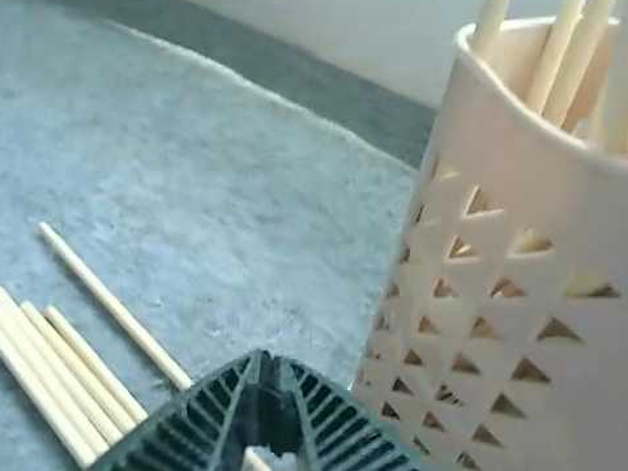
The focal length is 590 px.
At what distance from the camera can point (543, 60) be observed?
16.5 centimetres

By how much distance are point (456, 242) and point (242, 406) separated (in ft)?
0.245

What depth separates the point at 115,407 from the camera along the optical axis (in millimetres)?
220

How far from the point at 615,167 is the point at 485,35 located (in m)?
0.048

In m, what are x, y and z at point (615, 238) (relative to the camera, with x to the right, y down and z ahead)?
(0.059, 0.001, 0.117)

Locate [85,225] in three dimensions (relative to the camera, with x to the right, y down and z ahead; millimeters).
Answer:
(-115, -5, 297)

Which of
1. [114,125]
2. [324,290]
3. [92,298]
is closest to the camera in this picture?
[92,298]

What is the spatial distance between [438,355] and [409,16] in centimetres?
35.6

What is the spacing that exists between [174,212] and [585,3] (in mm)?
223

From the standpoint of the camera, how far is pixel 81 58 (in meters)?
0.434

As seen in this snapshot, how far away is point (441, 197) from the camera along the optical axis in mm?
156

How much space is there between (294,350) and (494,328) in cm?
12.4

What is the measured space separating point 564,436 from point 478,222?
56 mm

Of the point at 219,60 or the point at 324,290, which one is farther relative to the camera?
the point at 219,60

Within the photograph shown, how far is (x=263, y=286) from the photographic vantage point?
28.8 centimetres

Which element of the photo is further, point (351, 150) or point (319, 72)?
point (319, 72)

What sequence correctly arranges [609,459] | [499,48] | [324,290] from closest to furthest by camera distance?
[609,459] < [499,48] < [324,290]

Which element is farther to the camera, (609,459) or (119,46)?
(119,46)

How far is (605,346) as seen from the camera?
12.7 centimetres

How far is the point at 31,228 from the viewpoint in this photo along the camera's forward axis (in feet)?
0.942

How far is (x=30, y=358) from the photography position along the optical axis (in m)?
0.228

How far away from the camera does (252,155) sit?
37.7cm

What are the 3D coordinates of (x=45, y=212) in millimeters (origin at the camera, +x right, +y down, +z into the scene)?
(-136, -12, 298)
